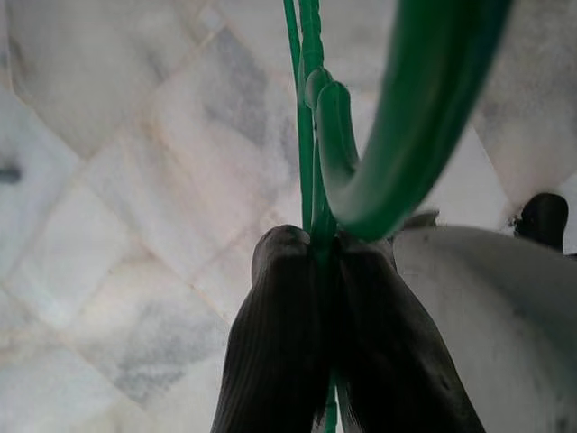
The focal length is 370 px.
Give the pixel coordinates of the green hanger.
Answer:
(310, 136)

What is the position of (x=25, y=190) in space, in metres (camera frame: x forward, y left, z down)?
(0.660, 0.481, -0.046)

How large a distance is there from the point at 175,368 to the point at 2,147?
50.7 cm

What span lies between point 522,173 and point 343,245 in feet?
2.124

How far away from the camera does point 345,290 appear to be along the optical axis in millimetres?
72

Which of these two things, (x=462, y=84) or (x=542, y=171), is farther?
(x=542, y=171)

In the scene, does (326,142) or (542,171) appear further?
(542,171)

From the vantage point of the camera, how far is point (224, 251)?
2.156ft

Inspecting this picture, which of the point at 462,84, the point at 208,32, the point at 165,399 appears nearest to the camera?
the point at 462,84

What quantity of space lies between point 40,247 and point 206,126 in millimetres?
387

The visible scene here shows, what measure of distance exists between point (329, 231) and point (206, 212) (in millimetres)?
585

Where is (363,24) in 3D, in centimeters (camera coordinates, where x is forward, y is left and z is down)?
(58.5, -11.4, -30.6)

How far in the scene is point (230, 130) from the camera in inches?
24.55

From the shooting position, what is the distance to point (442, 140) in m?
0.079

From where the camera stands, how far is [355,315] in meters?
0.065

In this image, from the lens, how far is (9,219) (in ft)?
2.202

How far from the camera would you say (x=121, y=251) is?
0.669 meters

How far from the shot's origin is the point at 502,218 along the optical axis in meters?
0.621
